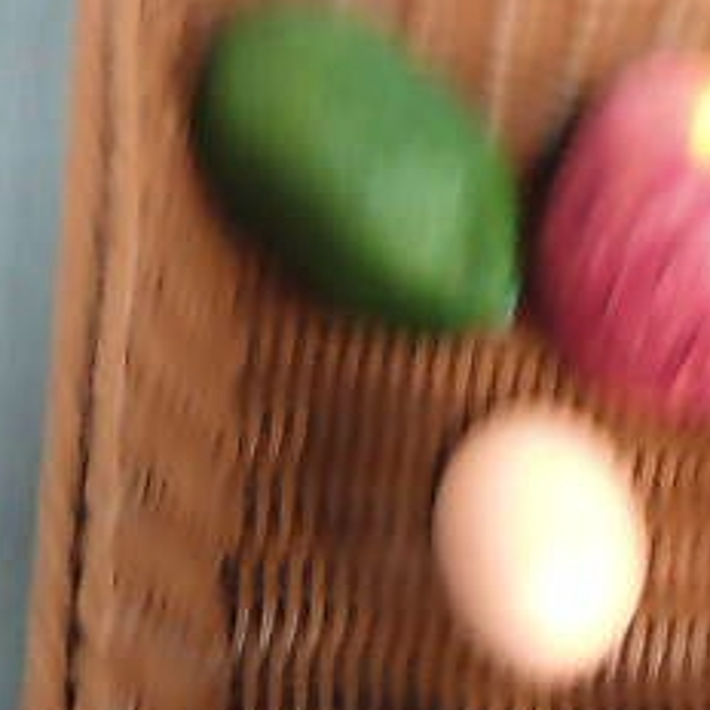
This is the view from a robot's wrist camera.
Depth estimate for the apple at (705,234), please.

Depth: 28.2cm.

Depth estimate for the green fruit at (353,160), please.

Depth: 28.7cm.

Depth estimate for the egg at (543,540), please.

Depth: 28.1cm.

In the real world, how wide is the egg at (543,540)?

My estimate is 4.4cm.

